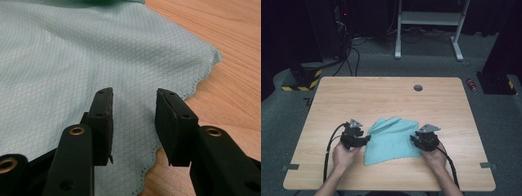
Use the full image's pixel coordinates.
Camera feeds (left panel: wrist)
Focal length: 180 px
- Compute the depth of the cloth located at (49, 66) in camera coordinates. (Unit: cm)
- About 11.7cm from the camera.
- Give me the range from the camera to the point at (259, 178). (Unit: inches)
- Depth: 2.0in.
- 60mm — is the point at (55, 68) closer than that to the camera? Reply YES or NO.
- NO
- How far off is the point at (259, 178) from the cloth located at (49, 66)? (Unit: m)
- I'd say 0.120m.
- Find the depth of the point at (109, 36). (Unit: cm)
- 12.4cm from the camera.
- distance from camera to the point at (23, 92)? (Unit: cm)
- 10.1cm.
